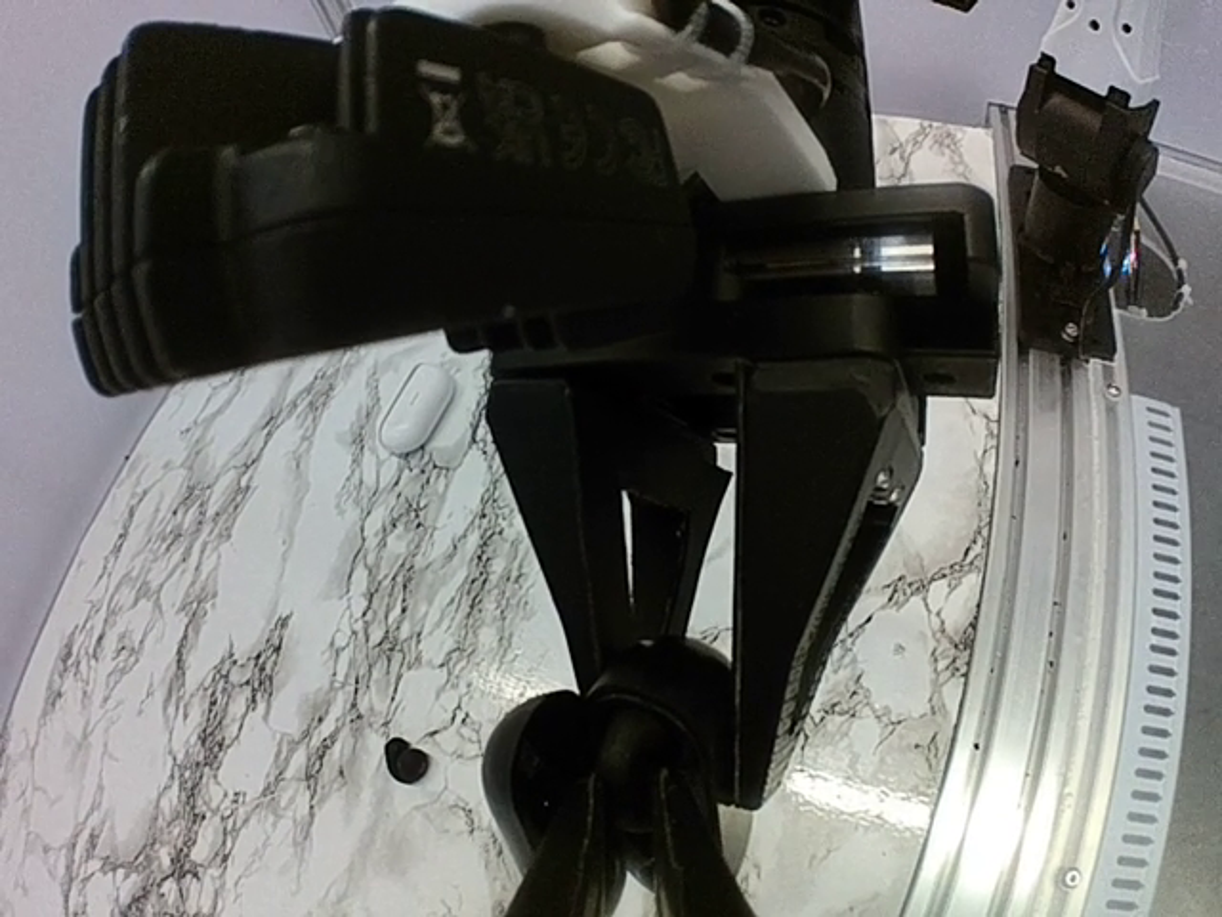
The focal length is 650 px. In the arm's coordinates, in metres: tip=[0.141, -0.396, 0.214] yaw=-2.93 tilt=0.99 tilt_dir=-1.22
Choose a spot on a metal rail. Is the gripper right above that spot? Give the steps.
Metal rail: pixel (1070, 631)
Spot straight below the gripper: (629, 807)
Error right in the image ≈ 0.182 m
Error up in the image ≈ 0.063 m
Image right, in the arm's axes = (cos(yaw), sin(yaw)) = (cos(-2.93), sin(-2.93)) = (-0.978, -0.210)
Image up, in the arm's axes = (-sin(yaw), cos(yaw)) = (0.210, -0.978)
Move = error right · image right + error up · image up = 0.182 · (-0.978, -0.210) + 0.063 · (0.210, -0.978) = (-0.165, -0.100) m
New position = tip + move = (0.141, -0.396) + (-0.165, -0.100) = (-0.024, -0.496) m
Length of the move = √((-0.165)² + (-0.100)²) = 0.193 m
Lined up (within 0.02 m)? 0.193 ≥ 0.02, so no
